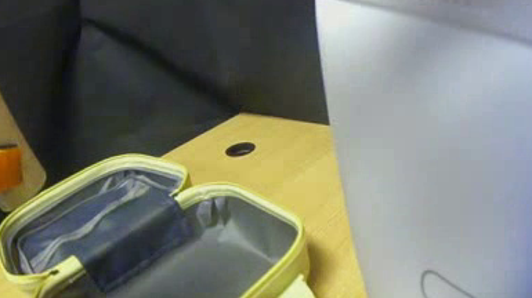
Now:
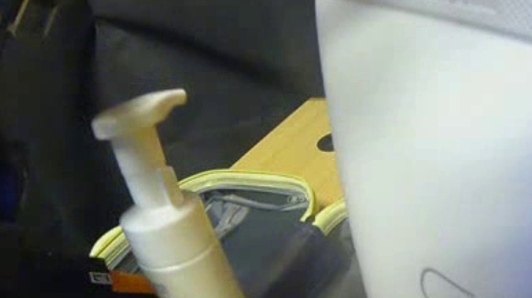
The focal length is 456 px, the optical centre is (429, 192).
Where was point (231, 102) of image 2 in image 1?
[178, 108]
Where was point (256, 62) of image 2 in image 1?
[201, 77]
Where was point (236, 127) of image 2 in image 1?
[177, 129]
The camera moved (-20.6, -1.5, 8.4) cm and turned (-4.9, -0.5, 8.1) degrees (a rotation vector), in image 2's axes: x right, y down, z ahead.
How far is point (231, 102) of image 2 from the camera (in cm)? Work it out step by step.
Match in image 1: (178, 108)
Lens distortion: too large to triangulate
Depth ~ 77.6 cm
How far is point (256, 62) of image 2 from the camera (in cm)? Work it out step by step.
Match in image 1: (201, 77)
Lens distortion: too large to triangulate
Depth ~ 71.3 cm
